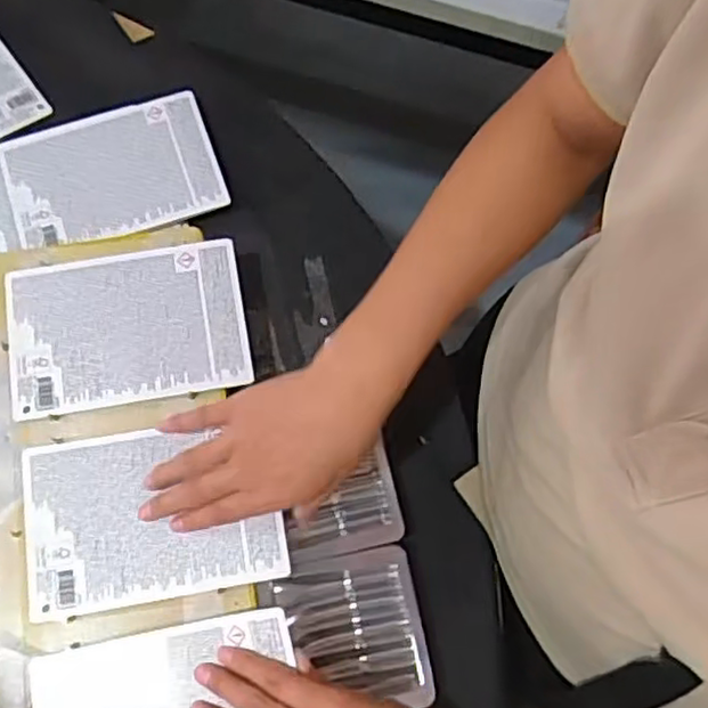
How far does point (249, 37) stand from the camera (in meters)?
1.511

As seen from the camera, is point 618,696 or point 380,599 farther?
point 380,599

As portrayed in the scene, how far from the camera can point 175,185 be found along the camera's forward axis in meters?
0.603

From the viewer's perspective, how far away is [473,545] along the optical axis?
556 mm

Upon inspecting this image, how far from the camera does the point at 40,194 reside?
0.600 m

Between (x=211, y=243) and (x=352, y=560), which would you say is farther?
(x=211, y=243)

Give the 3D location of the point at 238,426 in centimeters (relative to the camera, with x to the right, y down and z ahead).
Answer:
(-7.1, 4.5, 46.0)

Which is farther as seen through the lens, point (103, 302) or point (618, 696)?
point (103, 302)

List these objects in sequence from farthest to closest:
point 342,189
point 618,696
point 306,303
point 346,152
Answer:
point 346,152 > point 342,189 > point 306,303 > point 618,696

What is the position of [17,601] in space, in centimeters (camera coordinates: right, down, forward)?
(-21.8, 16.0, 47.6)

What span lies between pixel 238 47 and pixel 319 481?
1318 millimetres

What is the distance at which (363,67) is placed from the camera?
160.5 cm

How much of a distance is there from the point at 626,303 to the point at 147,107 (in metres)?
0.466

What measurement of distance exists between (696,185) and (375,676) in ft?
1.205

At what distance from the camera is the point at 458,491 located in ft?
1.871

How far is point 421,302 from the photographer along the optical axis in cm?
43.4

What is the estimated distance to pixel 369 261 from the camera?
624 millimetres

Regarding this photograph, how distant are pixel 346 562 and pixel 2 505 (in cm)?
23.5

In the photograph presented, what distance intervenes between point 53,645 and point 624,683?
352 mm

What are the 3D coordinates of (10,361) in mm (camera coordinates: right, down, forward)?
(-246, 6, 527)

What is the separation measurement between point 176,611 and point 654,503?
12.45 inches

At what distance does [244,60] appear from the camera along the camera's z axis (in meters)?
1.572

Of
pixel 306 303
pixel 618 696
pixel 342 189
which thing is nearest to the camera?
pixel 618 696
